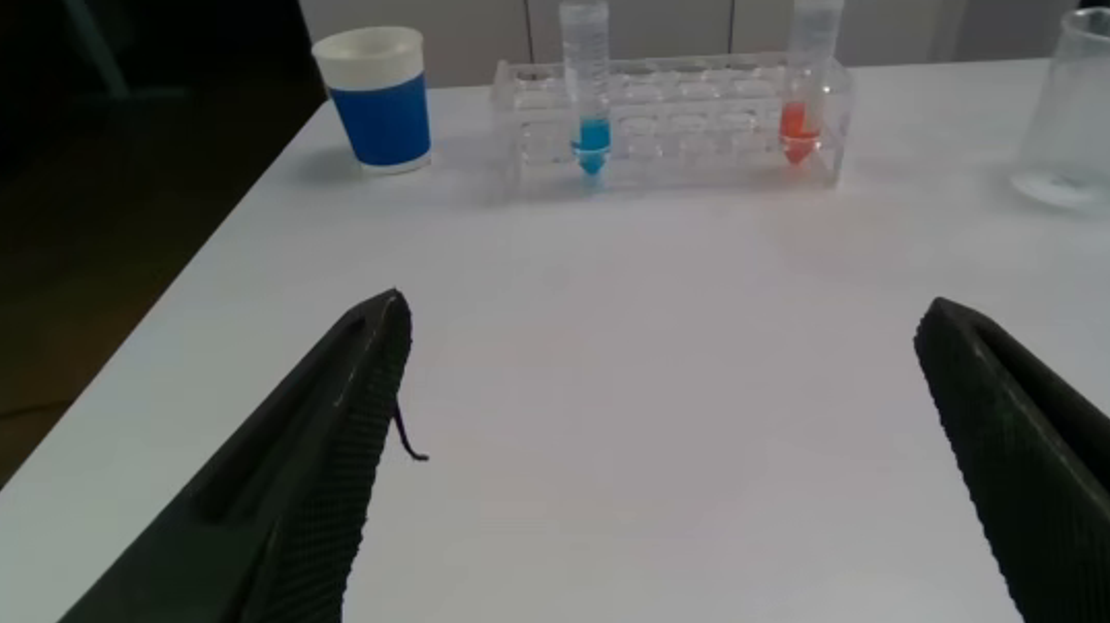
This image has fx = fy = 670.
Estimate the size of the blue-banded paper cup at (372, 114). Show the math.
Actual size ~ 10.3 cm
Edges: (366, 30), (377, 171)
Apparent size = sqrt((377 - 366)**2 + (171 - 30)**2) = 141 px
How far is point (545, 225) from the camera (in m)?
0.45
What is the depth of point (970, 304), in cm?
36.2
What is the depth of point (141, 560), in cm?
6.6
